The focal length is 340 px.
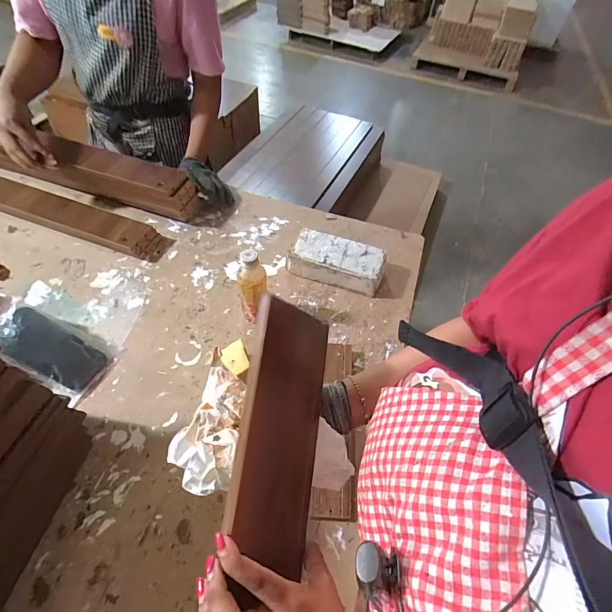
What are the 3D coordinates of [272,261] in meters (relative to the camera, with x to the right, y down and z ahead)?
(-0.077, -0.105, 0.843)

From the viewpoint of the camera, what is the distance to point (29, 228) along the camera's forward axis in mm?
900

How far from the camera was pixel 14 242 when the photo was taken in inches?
33.91

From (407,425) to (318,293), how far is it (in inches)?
21.79

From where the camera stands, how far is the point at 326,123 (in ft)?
8.340

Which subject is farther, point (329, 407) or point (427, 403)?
point (329, 407)

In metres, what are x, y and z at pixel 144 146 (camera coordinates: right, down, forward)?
(-0.462, -0.456, 1.045)

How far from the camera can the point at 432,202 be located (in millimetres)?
2622

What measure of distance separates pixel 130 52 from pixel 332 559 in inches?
43.45

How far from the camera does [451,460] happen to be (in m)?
0.201

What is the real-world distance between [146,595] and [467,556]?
47.1cm

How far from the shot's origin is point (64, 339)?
2.022ft

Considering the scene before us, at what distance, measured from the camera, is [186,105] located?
1.072 m

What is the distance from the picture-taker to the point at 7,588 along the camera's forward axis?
0.433m

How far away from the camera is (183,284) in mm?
786

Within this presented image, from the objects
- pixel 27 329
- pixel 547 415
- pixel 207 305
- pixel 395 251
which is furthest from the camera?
pixel 395 251

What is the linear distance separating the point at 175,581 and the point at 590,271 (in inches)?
22.84

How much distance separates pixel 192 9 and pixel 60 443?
0.921 m

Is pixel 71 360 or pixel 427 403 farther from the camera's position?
pixel 71 360

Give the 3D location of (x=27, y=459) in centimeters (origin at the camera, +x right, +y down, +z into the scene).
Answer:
(-38.2, 21.5, 47.5)

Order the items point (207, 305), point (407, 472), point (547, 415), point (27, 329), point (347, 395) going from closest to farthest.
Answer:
point (547, 415) < point (407, 472) < point (347, 395) < point (27, 329) < point (207, 305)

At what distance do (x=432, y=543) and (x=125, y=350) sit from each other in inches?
25.71

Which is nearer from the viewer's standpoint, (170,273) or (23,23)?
(170,273)
